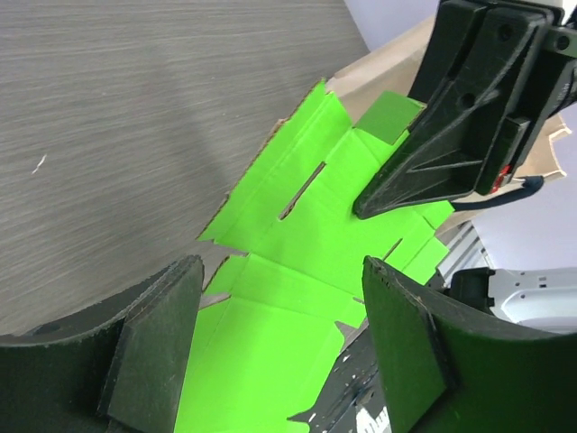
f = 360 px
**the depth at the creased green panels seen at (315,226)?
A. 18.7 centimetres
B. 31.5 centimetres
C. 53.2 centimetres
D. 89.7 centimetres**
A. 18.7 centimetres

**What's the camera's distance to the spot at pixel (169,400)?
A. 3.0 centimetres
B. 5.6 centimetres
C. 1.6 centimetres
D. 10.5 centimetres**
D. 10.5 centimetres

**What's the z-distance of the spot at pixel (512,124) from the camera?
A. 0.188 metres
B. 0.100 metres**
A. 0.188 metres

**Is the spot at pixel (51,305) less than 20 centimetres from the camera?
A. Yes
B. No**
B. No

